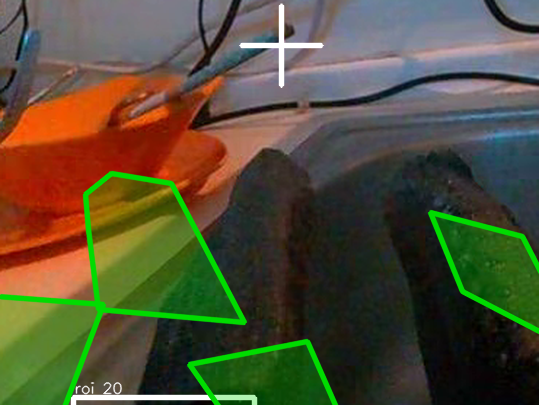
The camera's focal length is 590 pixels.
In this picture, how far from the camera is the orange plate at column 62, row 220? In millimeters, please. 367 millimeters
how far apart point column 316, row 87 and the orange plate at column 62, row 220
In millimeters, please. 248 millimeters
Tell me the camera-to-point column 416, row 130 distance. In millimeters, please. 410 millimeters
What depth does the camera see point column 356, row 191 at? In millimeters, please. 375 millimeters
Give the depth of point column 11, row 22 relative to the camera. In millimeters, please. 628 millimeters
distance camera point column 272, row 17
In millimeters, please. 501 millimeters
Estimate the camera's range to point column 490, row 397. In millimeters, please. 63 millimeters
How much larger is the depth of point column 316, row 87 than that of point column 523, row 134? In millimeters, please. 137 millimeters
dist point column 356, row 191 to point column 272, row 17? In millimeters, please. 207 millimeters
